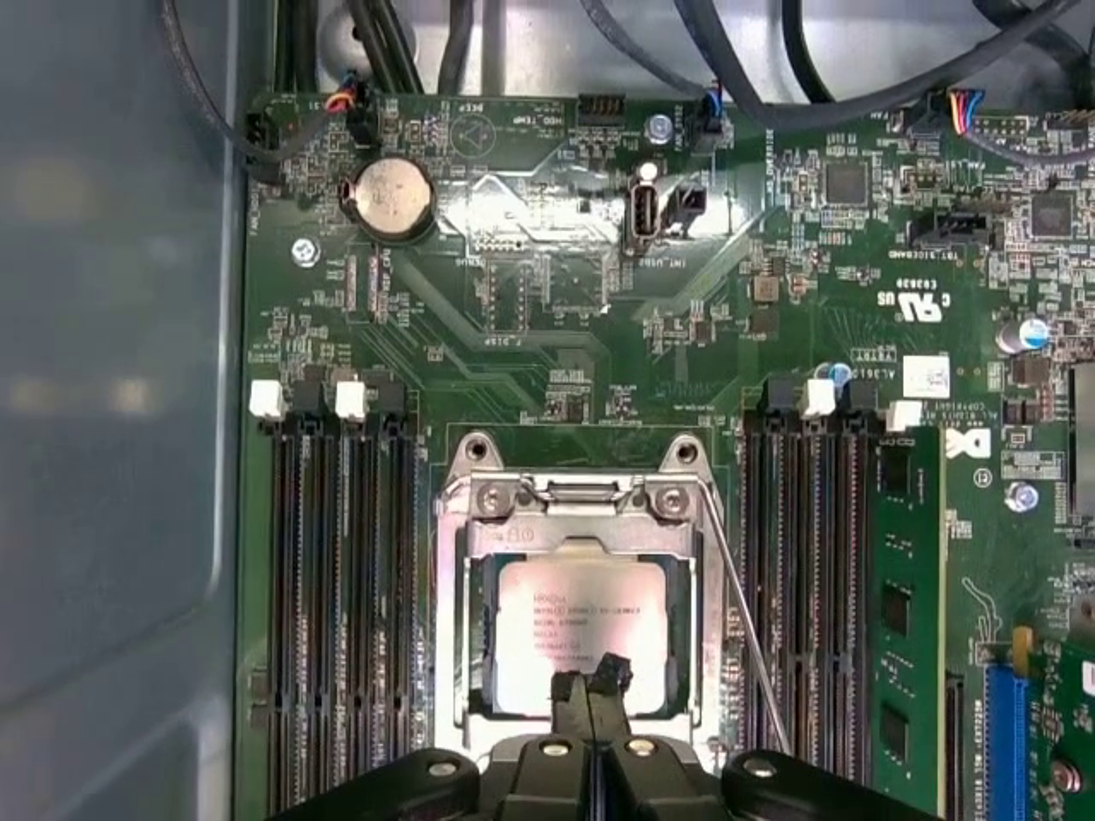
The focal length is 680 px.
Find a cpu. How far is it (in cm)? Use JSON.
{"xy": [579, 626], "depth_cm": 17.4}
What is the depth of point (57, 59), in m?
0.114
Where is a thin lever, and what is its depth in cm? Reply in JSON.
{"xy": [750, 633], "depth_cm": 18.1}
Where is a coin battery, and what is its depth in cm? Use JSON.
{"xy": [389, 197], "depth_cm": 17.7}
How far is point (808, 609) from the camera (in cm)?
18.0
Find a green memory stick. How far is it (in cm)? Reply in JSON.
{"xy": [900, 616], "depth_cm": 16.4}
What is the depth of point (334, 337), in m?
0.182
